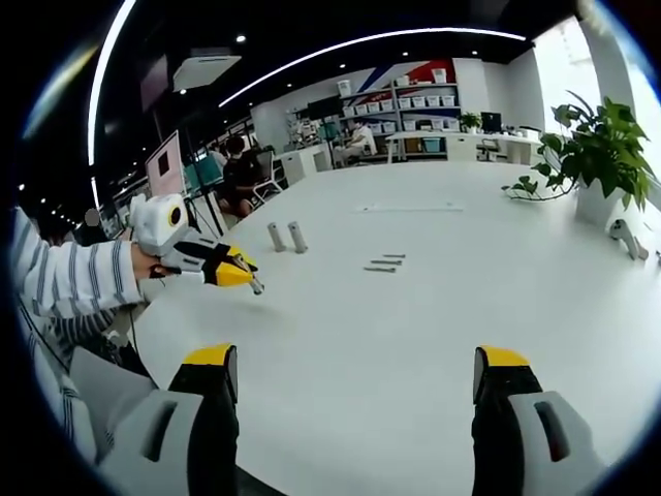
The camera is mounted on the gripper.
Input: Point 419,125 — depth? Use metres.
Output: around 4.1 metres
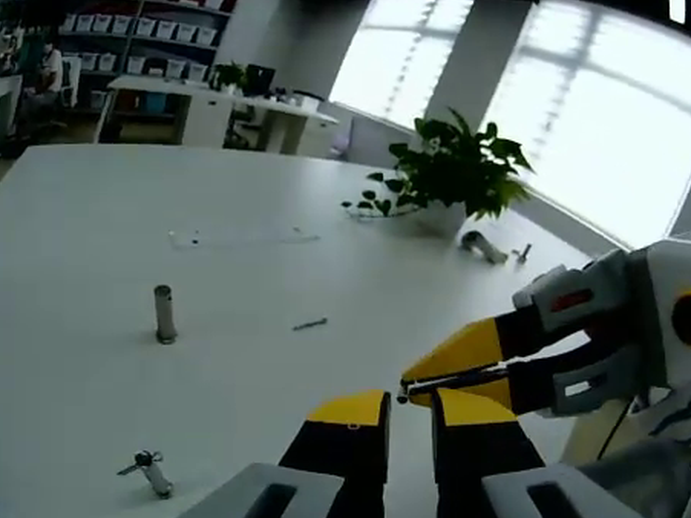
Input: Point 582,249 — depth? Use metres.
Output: around 1.8 metres
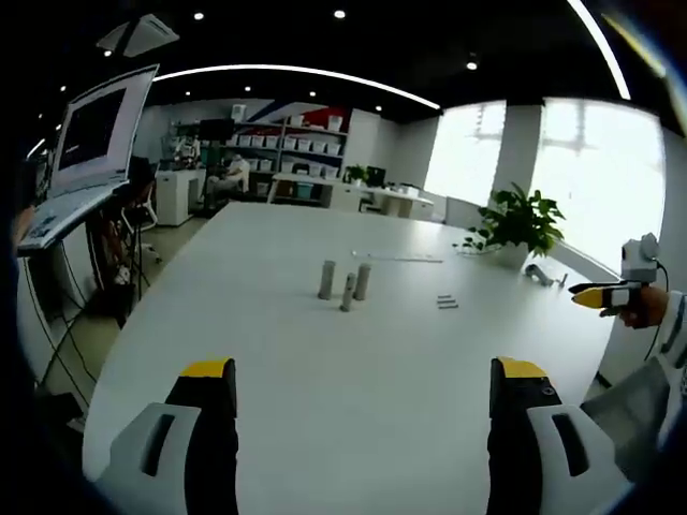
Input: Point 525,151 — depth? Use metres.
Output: around 2.0 metres
